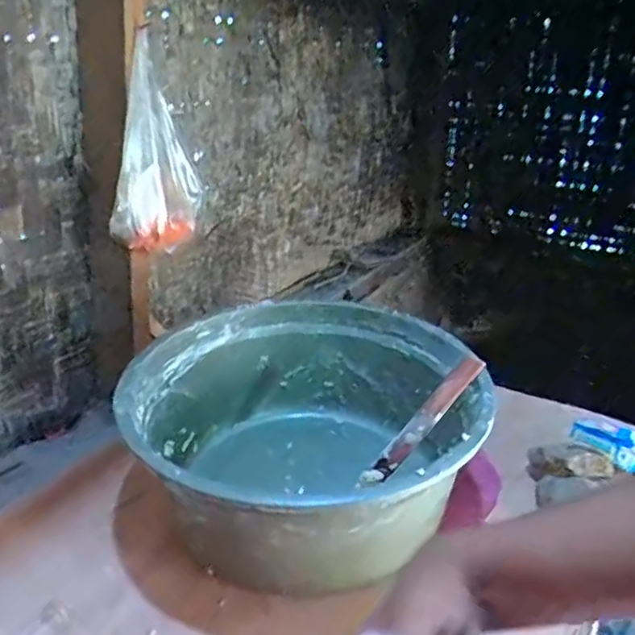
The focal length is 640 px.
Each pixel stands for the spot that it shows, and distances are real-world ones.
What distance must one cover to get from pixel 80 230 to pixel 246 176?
0.446m

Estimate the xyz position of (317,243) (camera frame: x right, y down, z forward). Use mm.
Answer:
(-1, -200, 1753)

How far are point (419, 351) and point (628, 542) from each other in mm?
499

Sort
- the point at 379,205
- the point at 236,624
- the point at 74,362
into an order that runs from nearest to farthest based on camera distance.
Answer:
the point at 236,624, the point at 74,362, the point at 379,205

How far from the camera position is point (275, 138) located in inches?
56.54

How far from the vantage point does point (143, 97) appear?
939 mm

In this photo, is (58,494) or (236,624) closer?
(236,624)

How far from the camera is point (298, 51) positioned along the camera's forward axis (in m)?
1.493

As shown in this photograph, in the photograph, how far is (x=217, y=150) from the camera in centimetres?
128.6

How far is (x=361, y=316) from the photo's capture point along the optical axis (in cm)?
90.6

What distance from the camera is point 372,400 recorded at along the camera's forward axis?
93.5 cm

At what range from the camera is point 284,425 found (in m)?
0.933

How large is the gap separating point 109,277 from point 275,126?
54.8 centimetres

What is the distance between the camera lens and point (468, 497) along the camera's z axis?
2.543 ft

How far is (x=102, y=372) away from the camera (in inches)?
44.80

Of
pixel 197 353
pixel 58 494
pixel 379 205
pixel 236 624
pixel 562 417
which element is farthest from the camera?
pixel 379 205

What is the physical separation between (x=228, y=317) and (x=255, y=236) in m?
0.601

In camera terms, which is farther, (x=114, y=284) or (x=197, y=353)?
(x=114, y=284)

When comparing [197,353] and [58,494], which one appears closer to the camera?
[58,494]

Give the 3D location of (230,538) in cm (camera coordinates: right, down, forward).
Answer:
(-8.8, 22.2, 64.7)

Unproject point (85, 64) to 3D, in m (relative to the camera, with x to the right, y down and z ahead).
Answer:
(-0.350, -0.382, 0.972)

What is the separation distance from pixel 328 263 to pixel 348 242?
13.7 cm

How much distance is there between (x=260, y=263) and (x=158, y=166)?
0.544m
